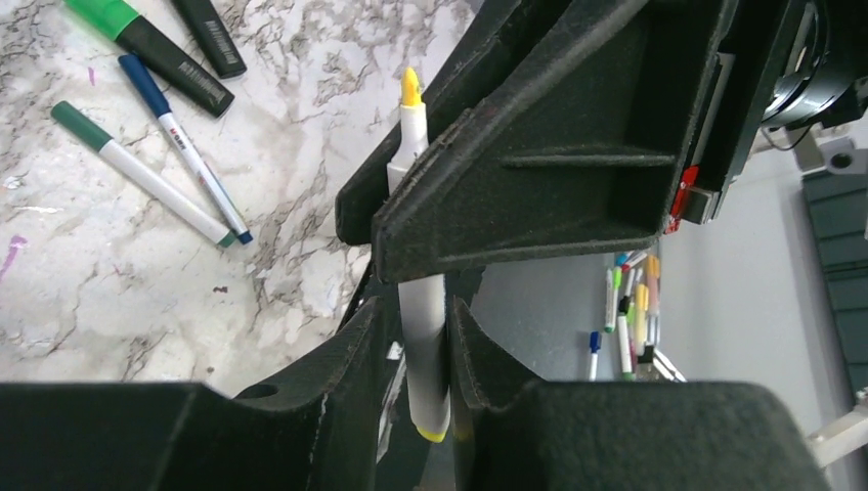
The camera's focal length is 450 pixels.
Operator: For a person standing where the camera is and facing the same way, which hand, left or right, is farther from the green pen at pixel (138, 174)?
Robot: right
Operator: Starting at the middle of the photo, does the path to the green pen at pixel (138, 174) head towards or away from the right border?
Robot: away from
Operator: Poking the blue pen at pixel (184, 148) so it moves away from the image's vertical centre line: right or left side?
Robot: right
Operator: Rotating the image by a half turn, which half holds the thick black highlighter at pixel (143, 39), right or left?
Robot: right
